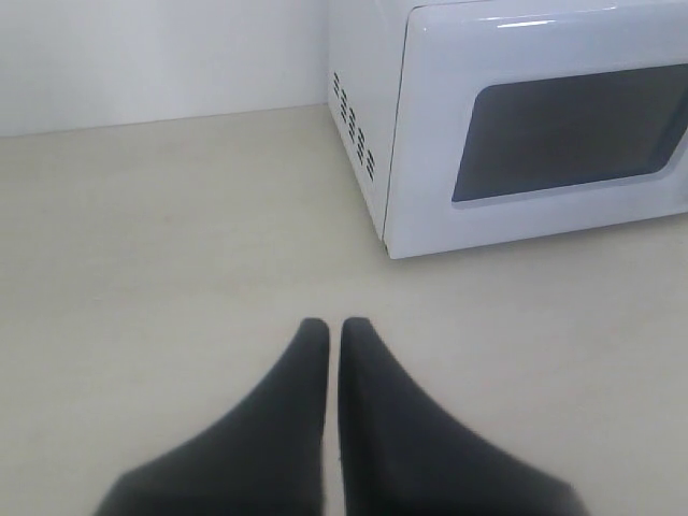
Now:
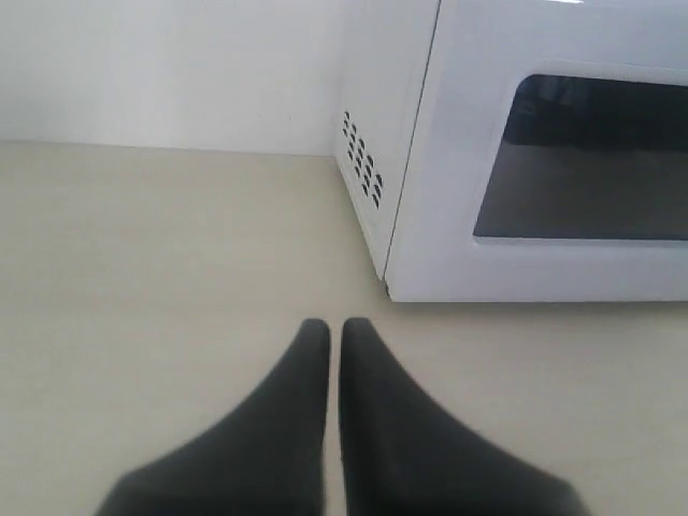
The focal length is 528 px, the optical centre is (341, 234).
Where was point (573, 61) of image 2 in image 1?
[520, 70]
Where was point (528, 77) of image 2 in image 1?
[485, 89]
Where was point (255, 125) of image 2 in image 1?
[251, 88]
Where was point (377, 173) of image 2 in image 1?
[369, 150]
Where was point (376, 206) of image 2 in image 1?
[371, 179]
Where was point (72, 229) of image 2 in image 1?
[120, 222]
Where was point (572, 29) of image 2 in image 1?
[517, 48]
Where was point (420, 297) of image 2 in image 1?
[415, 252]
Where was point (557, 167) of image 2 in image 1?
[516, 145]
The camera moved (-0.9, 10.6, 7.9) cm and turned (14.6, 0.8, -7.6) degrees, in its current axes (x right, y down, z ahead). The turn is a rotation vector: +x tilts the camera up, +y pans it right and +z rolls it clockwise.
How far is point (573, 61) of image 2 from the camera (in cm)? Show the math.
Match in image 1: (520, 70)
Lens distortion: small
Without the rotation = (520, 70) rotated by (-14.6, -0.8, 7.6) degrees = (516, 233)
Disparity in y = 233 - 61 = 172 px
Pixels from centre = 233 - 234 = -1 px
Depth = (focal length * move down - pixels from centre * move ahead) / disparity = (528 * 10.6 - (-1) * 7.9) / 172 = (5596.8 - (-7.9)) / 172 = 5604.7 / 172 = 32.6 cm
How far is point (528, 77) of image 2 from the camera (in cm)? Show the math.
Match in image 1: (485, 89)
Lens distortion: small
Without the rotation = (485, 89) rotated by (-14.6, -0.8, 7.6) degrees = (481, 246)
Disparity in y = 246 - 77 = 169 px
Pixels from centre = 246 - 234 = 12 px
Depth = (focal length * move down - pixels from centre * move ahead) / disparity = (528 * 10.6 - 12 * 7.9) / 169 = (5596.8 - 94.8) / 169 = 5502 / 169 = 32.6 cm
